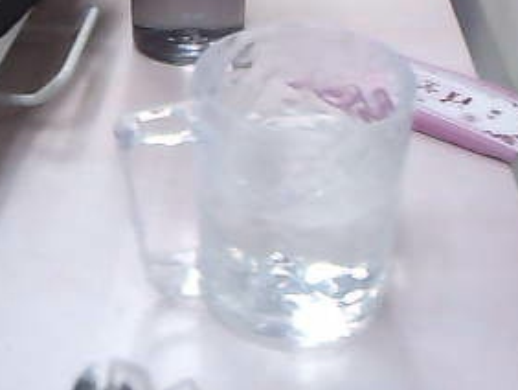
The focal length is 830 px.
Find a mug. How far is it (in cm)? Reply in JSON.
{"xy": [270, 227], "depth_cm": 28.6}
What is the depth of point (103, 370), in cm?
30.6
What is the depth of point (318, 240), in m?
0.286
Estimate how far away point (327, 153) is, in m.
0.269
